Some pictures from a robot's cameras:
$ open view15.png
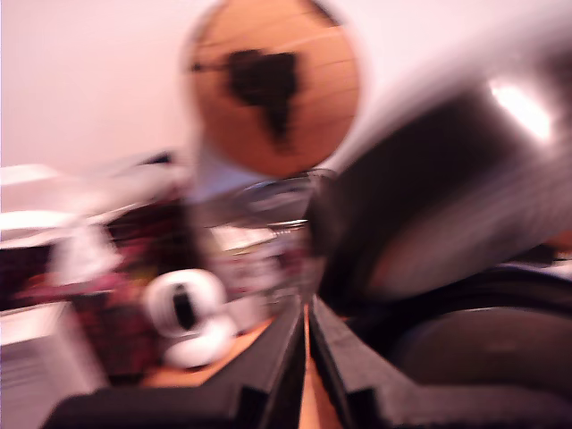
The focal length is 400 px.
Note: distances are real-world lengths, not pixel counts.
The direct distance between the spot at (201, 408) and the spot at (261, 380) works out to 2.8 cm.
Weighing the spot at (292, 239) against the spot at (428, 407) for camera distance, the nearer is the spot at (428, 407).
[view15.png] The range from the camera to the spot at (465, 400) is 5.4 cm.
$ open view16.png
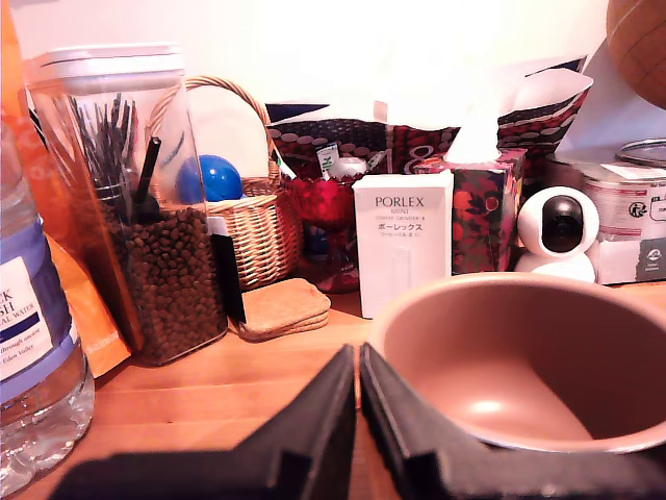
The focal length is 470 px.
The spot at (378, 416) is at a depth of 9.4 cm.
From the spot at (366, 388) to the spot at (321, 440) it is 2.5 cm.
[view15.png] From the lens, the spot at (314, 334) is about 10.7 cm away.
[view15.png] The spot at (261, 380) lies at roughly 8.1 cm from the camera.
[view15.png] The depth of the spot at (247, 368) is 8.6 cm.
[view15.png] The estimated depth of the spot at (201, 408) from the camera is 5.4 cm.
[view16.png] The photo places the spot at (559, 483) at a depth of 5.2 cm.
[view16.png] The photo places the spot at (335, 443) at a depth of 9.3 cm.
